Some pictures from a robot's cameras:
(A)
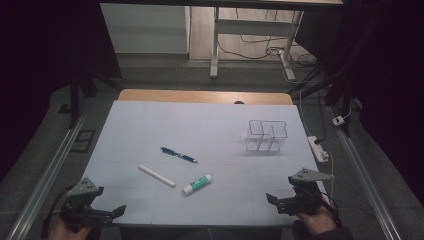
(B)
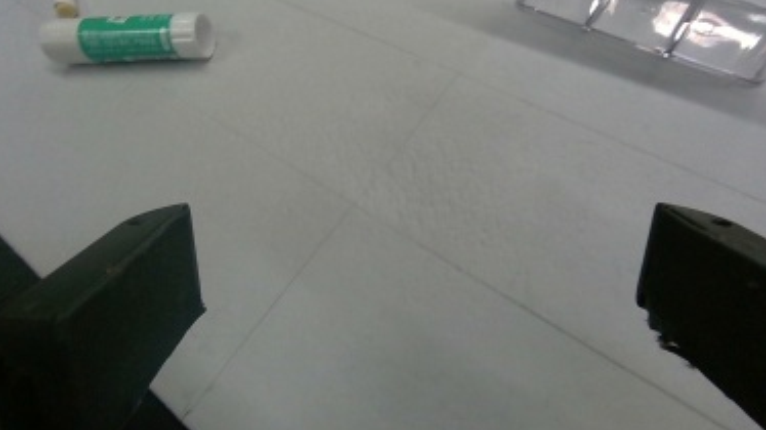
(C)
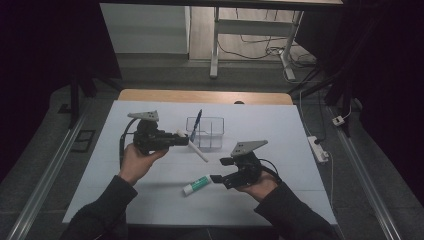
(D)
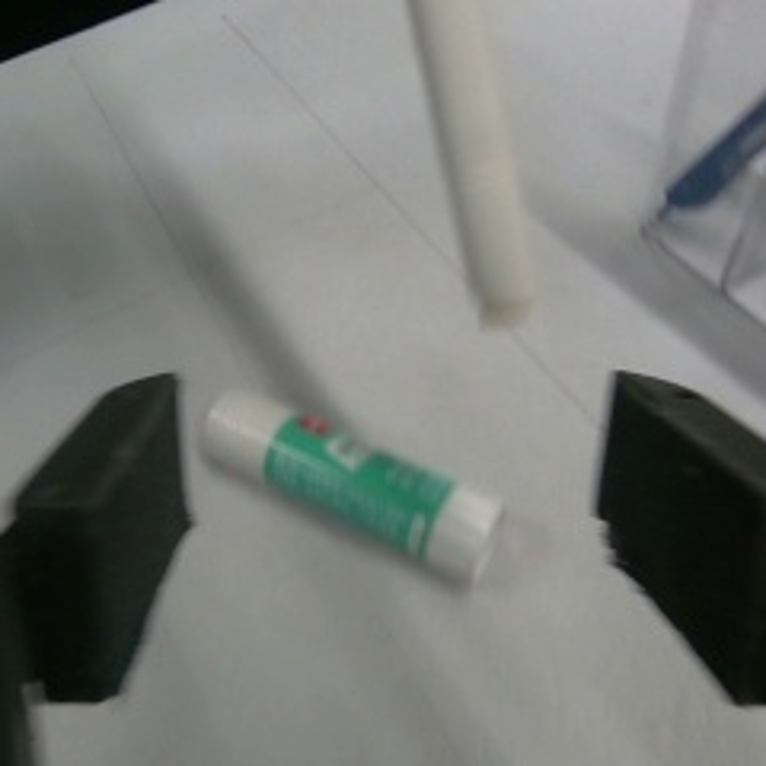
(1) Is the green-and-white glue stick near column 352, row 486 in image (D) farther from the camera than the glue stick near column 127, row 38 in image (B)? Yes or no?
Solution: No.
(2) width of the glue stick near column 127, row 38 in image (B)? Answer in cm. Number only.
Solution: 2.5
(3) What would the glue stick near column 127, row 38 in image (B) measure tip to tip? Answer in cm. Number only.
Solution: 9.8
